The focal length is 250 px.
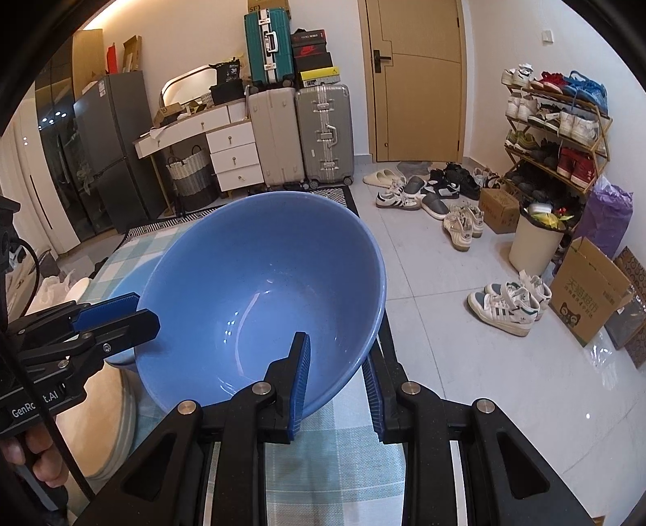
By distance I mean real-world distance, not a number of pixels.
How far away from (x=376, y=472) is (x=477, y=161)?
2.799m

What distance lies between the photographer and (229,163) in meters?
1.841

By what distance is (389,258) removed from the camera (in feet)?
4.026

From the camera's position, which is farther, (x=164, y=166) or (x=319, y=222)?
(x=164, y=166)

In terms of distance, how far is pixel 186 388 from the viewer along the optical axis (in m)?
0.139

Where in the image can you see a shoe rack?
(558, 133)

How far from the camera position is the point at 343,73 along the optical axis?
1804mm

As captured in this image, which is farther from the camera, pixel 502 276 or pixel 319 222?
pixel 502 276

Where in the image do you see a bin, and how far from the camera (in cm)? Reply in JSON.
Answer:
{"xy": [533, 238], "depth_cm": 85.8}

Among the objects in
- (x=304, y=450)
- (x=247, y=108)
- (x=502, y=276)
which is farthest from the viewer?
(x=247, y=108)

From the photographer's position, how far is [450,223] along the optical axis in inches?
51.28

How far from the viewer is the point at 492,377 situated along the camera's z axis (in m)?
0.670

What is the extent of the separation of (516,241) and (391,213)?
0.814 meters

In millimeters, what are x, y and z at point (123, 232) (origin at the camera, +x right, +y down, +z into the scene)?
(-2177, -372, 2057)

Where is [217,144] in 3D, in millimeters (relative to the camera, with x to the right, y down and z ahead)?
(-857, -966, 1723)

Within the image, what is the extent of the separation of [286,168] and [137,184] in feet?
4.761

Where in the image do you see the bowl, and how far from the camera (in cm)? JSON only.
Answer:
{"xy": [262, 291], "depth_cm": 23.6}

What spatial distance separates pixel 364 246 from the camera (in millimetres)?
167

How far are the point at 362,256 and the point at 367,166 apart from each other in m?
2.383

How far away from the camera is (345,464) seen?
0.616 ft
